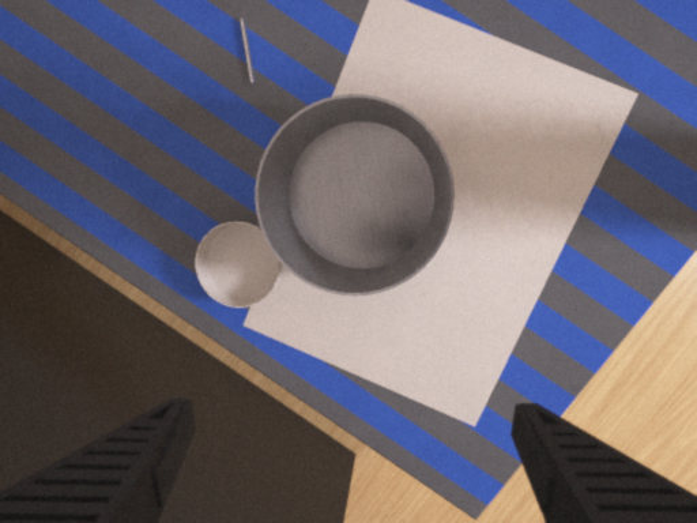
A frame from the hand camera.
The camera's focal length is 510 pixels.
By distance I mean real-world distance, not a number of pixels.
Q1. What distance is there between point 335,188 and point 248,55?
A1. 0.136 m

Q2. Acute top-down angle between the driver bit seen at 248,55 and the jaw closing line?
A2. 81°

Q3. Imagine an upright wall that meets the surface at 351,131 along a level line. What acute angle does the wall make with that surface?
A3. 90°

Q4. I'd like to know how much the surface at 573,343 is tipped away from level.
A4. 0°

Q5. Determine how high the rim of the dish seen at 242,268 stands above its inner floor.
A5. 0.019 m

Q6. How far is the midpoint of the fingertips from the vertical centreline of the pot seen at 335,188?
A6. 0.061 m

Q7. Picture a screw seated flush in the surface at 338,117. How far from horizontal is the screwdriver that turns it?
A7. 10°

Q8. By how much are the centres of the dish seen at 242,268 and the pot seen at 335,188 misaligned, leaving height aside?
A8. 0.122 m

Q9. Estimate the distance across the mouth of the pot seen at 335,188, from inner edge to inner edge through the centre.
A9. 0.144 m

